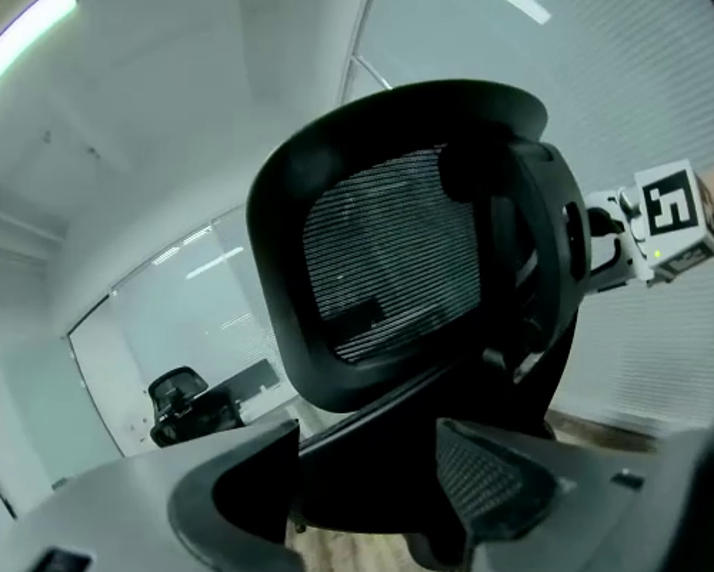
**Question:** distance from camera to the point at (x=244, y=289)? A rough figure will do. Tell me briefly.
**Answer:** Roughly 1.9 m.

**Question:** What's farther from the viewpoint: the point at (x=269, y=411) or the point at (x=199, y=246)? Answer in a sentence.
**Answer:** It's the point at (x=199, y=246).

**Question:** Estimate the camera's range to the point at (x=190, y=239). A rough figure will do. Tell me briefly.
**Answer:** 1.8 m, roughly.

